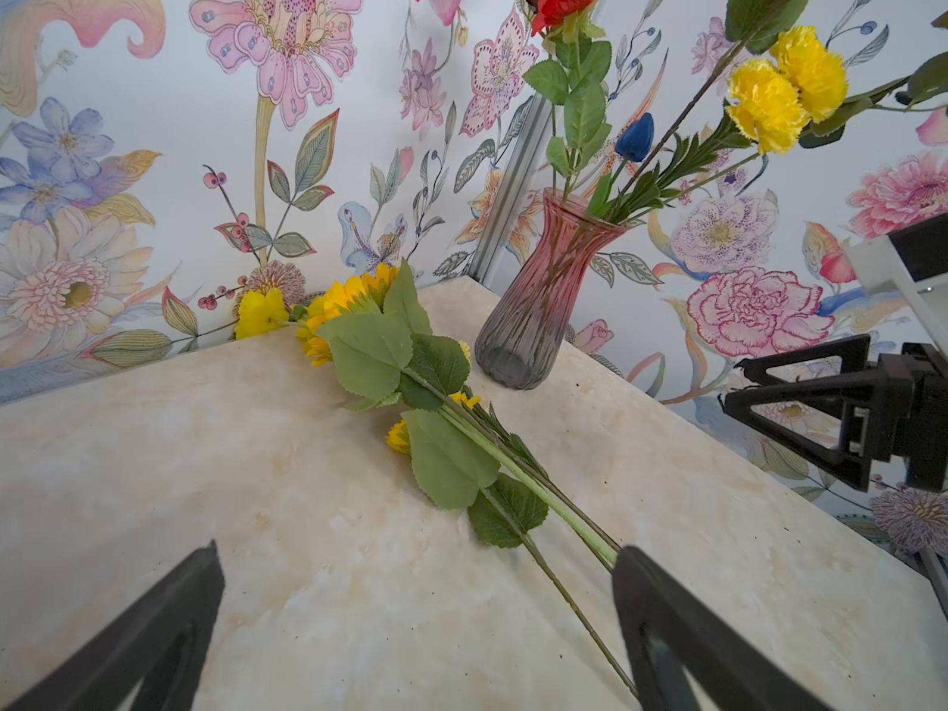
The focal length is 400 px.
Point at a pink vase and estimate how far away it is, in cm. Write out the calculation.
Location: (525, 327)
Endpoints: (494, 379), (586, 208)
Apparent size = sqrt((586 - 494)**2 + (379 - 208)**2) = 194 px
True size ~ 21.3 cm
Distance = focal length * true size / apparent size = 400 * 21.3 / 194 = 43.9 cm
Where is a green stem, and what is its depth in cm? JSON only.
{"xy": [529, 543], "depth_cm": 31.6}
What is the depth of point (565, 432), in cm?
48.1
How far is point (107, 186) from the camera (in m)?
0.294
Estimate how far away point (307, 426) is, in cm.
36.9
